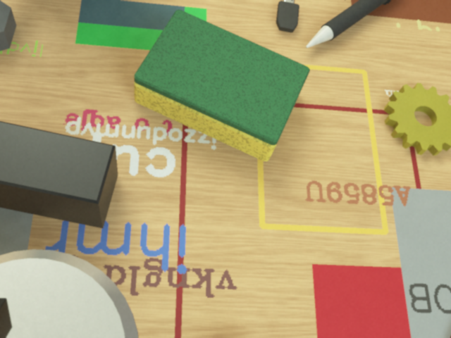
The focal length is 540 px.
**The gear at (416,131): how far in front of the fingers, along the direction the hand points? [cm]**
The gear at (416,131): 25.1 centimeters.

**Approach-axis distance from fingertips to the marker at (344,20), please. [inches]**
Roughly 11.9 inches.

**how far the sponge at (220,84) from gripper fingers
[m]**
The fingertips are 0.229 meters from the sponge at (220,84).

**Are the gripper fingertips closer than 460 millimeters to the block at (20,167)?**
yes

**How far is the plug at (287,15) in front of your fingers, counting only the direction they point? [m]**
Looks like 0.305 meters.

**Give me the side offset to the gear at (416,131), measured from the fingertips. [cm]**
Best guess: 11.8 centimeters right.

